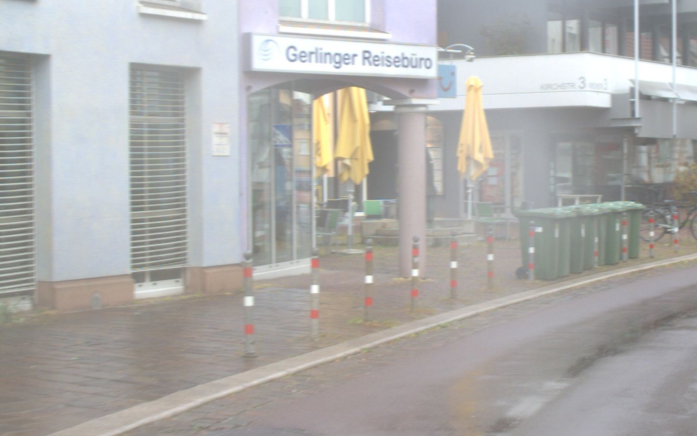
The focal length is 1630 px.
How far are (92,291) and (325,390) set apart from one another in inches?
250

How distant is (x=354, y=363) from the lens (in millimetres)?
14084

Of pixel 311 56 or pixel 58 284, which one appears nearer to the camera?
pixel 58 284

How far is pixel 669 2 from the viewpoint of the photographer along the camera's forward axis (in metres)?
46.2

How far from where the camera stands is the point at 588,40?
156ft

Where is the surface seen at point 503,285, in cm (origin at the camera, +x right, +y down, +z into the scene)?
(213, 93, 2246)

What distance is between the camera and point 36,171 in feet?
58.5

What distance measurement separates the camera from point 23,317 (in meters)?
16.9

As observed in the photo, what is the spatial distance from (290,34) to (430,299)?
456 cm

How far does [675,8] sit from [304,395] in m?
39.4

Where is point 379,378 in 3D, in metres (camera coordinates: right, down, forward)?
(0.24, 1.26, 12.88)

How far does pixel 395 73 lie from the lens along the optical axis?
22946mm

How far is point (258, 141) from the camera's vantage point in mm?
21451

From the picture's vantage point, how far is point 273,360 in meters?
13.8

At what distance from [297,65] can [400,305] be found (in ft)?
13.6

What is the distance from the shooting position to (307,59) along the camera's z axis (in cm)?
2180

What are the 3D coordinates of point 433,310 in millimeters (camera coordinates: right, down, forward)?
(979, 1059, 18706)

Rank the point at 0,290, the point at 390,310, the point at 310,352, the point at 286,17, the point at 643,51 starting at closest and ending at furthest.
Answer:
the point at 310,352
the point at 0,290
the point at 390,310
the point at 286,17
the point at 643,51

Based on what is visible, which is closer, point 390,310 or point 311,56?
point 390,310

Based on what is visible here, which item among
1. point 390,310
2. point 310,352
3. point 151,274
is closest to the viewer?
point 310,352

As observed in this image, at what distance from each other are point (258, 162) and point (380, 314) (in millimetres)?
4657

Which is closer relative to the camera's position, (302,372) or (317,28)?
(302,372)

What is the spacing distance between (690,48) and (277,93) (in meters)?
24.9
